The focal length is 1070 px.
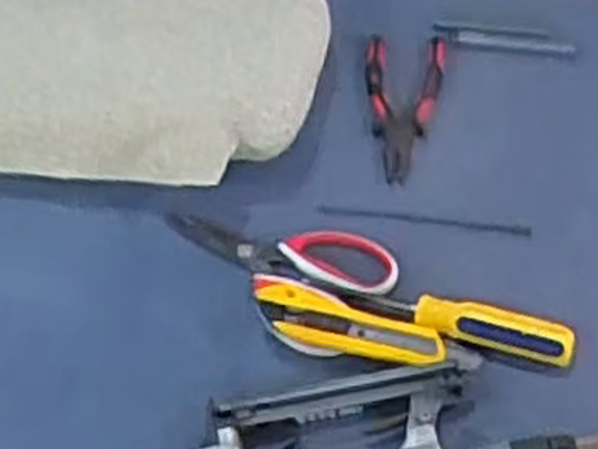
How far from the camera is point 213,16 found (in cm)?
88.0

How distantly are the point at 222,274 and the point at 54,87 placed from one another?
0.698 feet

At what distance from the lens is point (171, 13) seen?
908mm

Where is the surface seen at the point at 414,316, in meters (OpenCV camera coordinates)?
(0.083, 0.066, 0.762)

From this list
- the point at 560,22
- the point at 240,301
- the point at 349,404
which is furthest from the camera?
the point at 560,22

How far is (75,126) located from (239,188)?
0.146 metres

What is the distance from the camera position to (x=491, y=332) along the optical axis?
0.744 metres

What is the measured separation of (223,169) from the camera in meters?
0.828

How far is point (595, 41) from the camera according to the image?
914mm

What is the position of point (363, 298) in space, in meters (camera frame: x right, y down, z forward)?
(0.047, 0.054, 0.778)

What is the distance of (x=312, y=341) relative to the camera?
754mm

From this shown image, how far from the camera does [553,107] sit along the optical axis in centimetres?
88.1

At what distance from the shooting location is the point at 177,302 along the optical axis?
2.708 feet

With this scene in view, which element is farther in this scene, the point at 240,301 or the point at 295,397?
the point at 240,301

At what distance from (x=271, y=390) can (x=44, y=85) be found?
334mm

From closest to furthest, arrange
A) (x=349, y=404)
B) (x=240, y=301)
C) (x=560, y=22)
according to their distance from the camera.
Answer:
(x=349, y=404) → (x=240, y=301) → (x=560, y=22)

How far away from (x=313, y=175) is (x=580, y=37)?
0.267 metres

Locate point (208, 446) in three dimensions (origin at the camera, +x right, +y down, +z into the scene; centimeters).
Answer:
(-6.0, 14.7, 70.6)

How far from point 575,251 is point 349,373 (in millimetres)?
204

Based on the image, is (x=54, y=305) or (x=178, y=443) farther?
(x=54, y=305)

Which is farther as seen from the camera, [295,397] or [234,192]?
[234,192]

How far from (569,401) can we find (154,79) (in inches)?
15.80

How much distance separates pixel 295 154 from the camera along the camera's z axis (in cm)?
84.2
